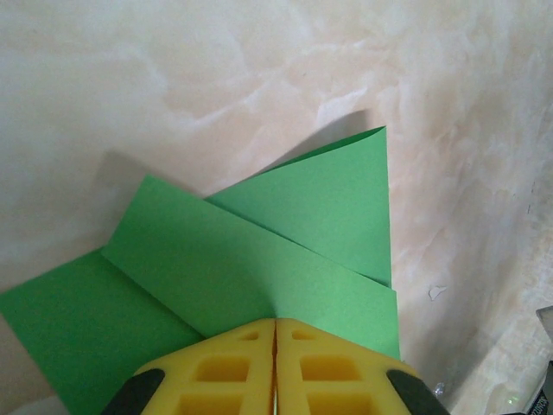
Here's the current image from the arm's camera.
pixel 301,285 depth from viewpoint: 0.095 m
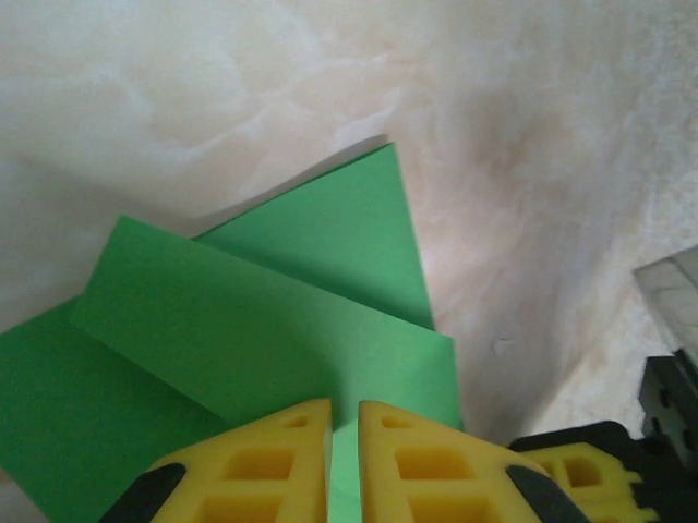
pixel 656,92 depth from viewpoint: 0.249 m
